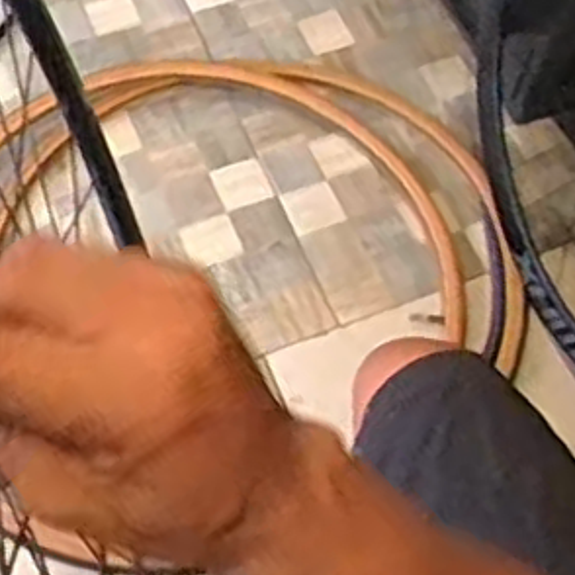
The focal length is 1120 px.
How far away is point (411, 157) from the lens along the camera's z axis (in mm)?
1431

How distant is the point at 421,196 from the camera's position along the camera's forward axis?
1.402 meters

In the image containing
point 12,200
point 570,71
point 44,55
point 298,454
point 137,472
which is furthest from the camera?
point 12,200

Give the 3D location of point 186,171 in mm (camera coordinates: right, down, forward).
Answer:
(-124, -144, 1396)

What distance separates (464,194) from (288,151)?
0.241 metres

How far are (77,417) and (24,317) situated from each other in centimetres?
3.1

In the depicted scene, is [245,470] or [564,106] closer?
[245,470]

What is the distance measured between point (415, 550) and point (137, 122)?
3.741 ft

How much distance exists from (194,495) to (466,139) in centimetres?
117.3

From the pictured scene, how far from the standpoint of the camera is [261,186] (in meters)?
1.402

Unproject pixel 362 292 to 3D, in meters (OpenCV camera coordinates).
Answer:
(0.090, 0.006, 1.344)

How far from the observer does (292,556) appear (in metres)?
0.362

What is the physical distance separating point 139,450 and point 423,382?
1.514 feet

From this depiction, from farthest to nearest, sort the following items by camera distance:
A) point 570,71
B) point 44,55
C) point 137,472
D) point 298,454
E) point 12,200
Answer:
1. point 12,200
2. point 570,71
3. point 44,55
4. point 298,454
5. point 137,472

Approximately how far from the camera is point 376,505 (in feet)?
1.317

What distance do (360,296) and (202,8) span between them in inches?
19.45

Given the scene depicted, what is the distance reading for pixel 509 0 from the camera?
55.04 inches

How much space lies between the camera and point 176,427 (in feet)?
1.012

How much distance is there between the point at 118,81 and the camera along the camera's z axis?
4.784 ft

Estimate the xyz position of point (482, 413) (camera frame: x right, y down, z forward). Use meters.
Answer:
(0.130, 0.084, 0.755)

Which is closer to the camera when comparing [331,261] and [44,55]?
[44,55]

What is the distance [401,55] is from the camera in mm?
1533
